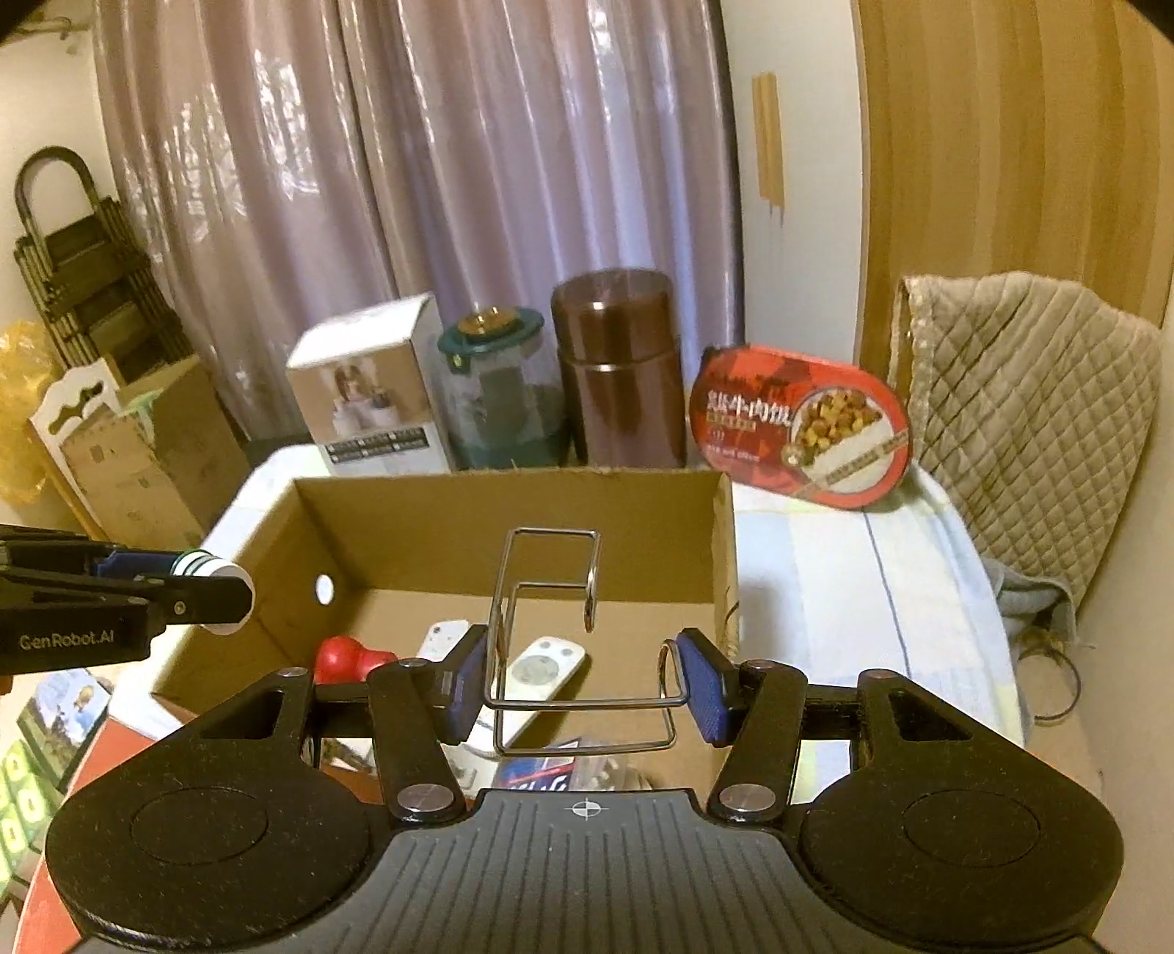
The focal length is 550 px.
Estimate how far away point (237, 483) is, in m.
1.15
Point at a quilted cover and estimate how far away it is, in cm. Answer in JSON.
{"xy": [1029, 382], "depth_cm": 42.2}
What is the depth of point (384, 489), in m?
0.38
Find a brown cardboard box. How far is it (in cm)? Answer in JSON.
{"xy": [409, 551], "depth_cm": 42.3}
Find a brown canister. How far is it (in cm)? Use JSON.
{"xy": [613, 316], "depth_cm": 42.1}
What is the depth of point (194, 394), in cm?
97.5
